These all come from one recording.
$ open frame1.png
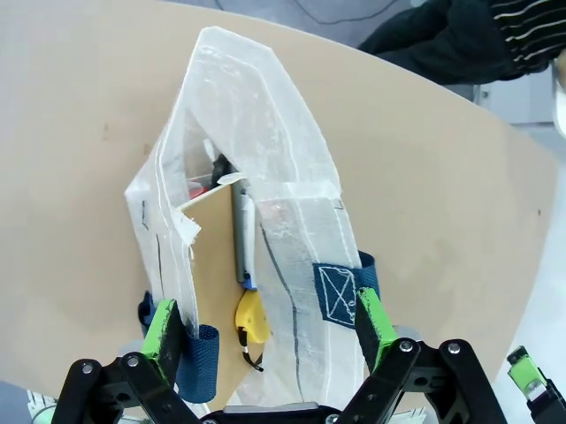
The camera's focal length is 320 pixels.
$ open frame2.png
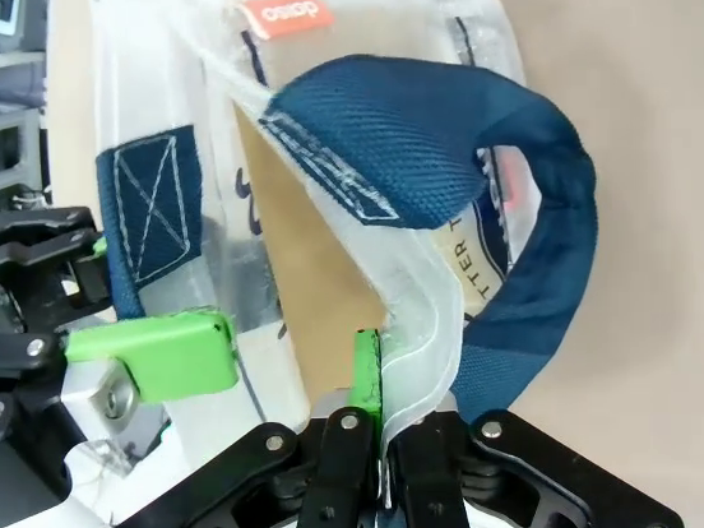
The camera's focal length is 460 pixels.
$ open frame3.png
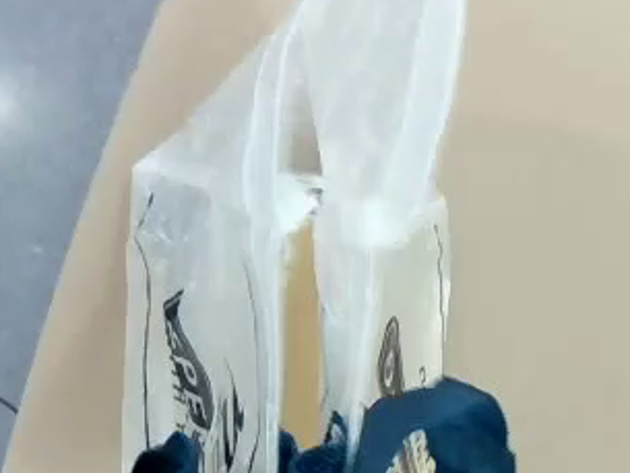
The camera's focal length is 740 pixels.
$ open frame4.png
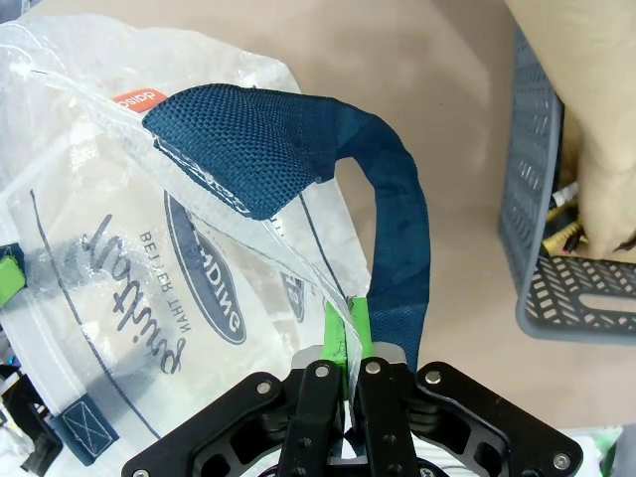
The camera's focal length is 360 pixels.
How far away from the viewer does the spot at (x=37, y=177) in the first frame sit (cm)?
about 30.5 centimeters
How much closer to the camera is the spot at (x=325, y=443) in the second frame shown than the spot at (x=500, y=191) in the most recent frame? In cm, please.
18.4 centimeters
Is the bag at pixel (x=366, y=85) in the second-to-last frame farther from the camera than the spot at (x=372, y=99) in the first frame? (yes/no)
no
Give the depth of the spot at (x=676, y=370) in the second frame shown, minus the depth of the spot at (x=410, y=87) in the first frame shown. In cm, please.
-13.3 centimeters
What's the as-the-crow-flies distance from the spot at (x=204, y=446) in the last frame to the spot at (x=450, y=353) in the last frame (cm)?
about 31.7 centimeters
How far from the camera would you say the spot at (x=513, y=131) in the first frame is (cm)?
about 48.4 centimeters
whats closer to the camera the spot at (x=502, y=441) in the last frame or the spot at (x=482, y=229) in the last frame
the spot at (x=502, y=441) in the last frame
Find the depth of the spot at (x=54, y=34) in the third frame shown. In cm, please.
about 138.3 centimeters
